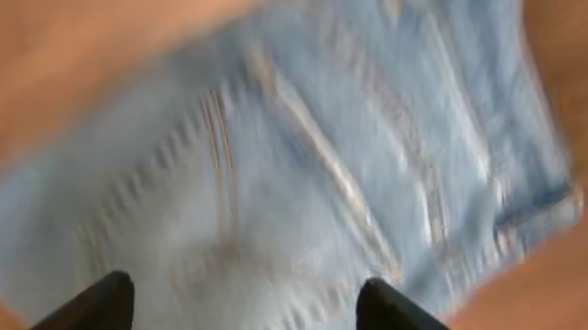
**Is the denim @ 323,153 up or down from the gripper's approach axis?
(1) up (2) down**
(2) down

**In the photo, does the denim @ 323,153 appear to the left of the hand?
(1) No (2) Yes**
(1) No

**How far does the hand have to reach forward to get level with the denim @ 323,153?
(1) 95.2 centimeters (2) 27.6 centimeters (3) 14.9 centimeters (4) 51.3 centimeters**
(3) 14.9 centimeters

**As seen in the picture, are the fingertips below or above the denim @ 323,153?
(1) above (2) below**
(2) below

